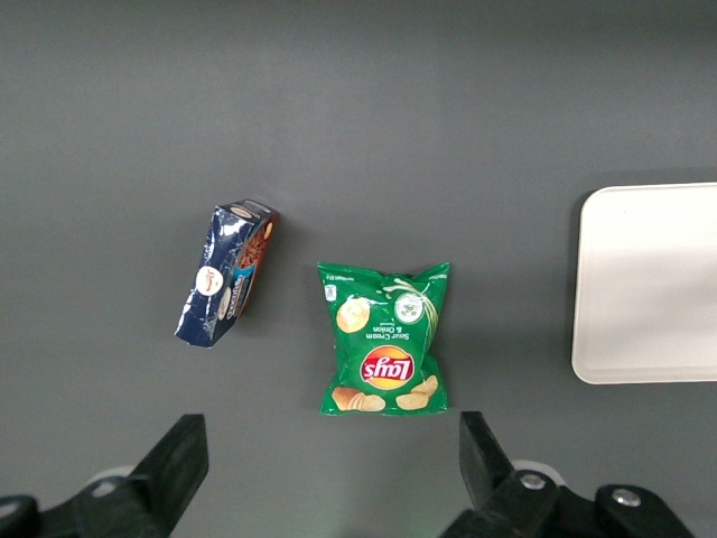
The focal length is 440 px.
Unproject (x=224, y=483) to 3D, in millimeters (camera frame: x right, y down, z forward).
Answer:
(-201, 306, 633)

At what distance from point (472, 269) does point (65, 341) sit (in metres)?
0.549

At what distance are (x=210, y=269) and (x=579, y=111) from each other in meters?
0.463

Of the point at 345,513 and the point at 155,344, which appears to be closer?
the point at 155,344

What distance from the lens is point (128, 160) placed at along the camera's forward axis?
1.738 feet

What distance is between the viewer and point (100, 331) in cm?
57.7

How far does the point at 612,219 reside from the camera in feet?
1.762

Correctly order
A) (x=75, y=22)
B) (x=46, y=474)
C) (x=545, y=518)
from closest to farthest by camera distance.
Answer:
(x=545, y=518) < (x=75, y=22) < (x=46, y=474)

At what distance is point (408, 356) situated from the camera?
51.9cm

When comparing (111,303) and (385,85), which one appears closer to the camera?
(385,85)

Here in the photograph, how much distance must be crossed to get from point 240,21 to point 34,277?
0.416 m

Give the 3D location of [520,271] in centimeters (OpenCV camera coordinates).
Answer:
(20.4, -0.4, 55.8)

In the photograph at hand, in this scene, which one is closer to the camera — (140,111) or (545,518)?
(545,518)

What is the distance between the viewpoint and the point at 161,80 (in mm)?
511

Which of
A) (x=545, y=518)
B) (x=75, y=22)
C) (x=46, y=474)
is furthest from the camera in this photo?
(x=46, y=474)

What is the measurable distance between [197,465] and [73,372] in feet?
1.898

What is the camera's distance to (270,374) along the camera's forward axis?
1.949ft

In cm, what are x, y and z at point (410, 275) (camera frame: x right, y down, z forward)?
(6.2, 0.0, 55.6)

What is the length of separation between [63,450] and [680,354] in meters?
0.864

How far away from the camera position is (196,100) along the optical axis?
1.693 feet

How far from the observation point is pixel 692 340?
1.872 ft

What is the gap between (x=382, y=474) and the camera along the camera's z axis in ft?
2.044

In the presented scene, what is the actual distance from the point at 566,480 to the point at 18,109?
88.0cm
